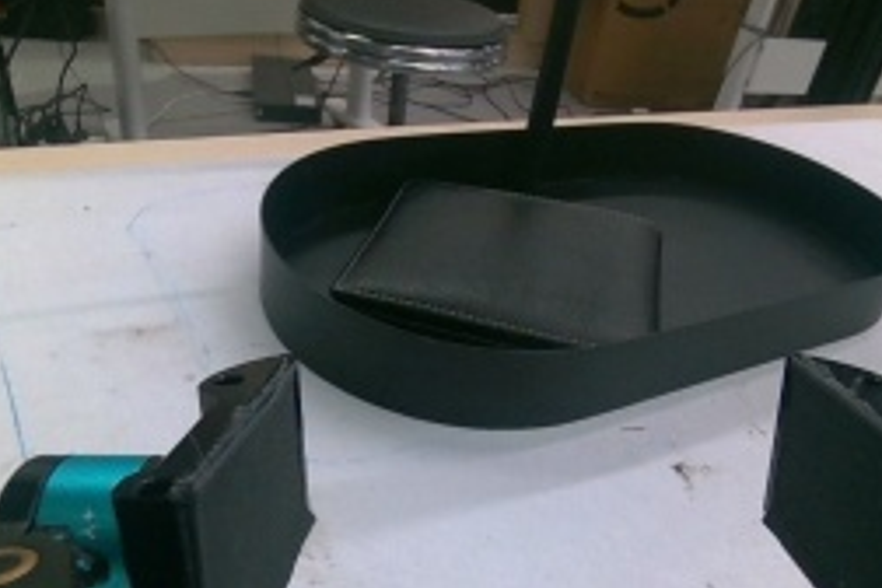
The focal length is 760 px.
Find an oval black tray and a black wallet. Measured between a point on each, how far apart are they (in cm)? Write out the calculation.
Oval black tray: at (789, 250), depth ≈ 37.8 cm
Black wallet: at (484, 267), depth ≈ 28.1 cm
Difference in the image plane ≈ 15.6 cm
Depth difference = 37.8 - 28.1 = 9.7 cm
Straight-line distance = sqrt(difference in the image plane^2 + depth difference^2) = sqrt(15.6^2 + 9.7^2) = 18.4 cm
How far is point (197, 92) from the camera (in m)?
2.161
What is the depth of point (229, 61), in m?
2.309
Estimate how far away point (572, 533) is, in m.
0.210
